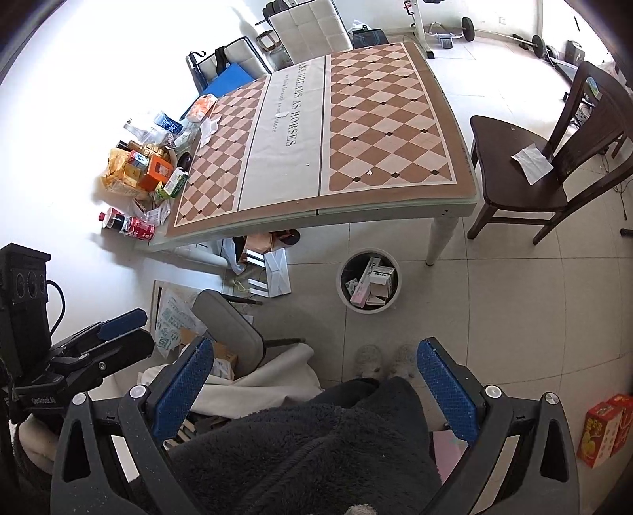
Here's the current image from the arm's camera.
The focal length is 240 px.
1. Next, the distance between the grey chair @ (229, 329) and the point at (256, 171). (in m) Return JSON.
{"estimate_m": 0.59}
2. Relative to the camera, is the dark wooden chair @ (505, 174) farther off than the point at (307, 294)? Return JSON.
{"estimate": false}
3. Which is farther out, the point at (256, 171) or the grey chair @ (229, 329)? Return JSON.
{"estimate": "grey chair @ (229, 329)"}
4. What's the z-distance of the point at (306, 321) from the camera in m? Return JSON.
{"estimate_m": 1.25}
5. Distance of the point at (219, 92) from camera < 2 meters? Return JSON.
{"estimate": true}
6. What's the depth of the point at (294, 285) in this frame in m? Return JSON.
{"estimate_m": 1.32}
